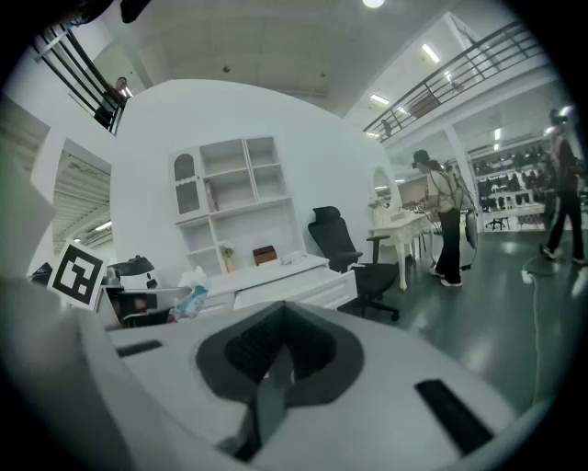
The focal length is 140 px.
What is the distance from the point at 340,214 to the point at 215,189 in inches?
51.00

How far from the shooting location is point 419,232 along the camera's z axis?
141.1 centimetres

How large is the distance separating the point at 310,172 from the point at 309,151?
27.2cm

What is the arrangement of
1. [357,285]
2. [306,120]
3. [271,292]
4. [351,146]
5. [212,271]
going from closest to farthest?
[271,292] → [357,285] → [212,271] → [306,120] → [351,146]

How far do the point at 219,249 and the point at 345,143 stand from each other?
200.0 centimetres

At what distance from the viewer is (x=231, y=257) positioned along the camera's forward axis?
3.729 feet

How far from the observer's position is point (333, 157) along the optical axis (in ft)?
5.071

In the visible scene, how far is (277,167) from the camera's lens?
1180 millimetres

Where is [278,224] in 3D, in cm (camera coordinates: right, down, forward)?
(-11.5, -9.6, 135.0)

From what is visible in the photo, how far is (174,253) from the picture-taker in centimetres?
97.6

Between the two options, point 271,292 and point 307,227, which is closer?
point 271,292

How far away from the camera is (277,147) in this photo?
1118 millimetres

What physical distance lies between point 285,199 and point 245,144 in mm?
590

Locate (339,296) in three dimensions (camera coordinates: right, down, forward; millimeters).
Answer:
(227, 287, 593)

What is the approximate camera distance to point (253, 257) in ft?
4.159

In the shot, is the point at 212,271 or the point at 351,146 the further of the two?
the point at 351,146

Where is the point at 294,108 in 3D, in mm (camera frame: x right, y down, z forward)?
(51, -1634, 1424)

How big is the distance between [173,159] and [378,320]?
2.283 meters

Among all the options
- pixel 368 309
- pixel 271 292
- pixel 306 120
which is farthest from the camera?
pixel 306 120

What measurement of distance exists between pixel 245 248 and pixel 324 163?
4.239 feet

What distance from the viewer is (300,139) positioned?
55.86 inches

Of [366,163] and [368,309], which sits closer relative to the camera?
[368,309]

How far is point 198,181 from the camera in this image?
0.937 meters
